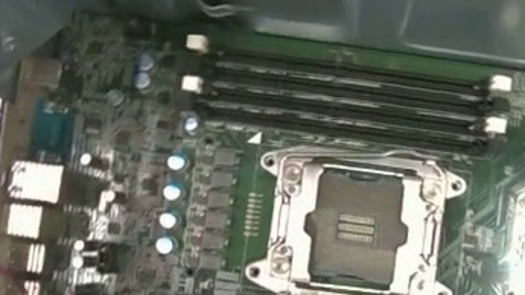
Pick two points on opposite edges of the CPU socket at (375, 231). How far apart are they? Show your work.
Real size ≈ 8.4 cm
Edges: (272, 222), (441, 237)
Apparent size = sqrt((441 - 272)^2 + (237 - 222)^2) = 170 px
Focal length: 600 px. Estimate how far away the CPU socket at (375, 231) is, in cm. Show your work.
Depth = focal length * real size / apparent size = 600 * 8.4 / 170 = 29.6 cm
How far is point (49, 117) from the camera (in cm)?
29.6
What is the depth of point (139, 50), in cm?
30.4
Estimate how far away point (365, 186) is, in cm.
30.0
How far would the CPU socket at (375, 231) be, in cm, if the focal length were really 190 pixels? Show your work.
Depth = focal length * real size / apparent size = 190 * 8.4 / 170 = 9.4 cm
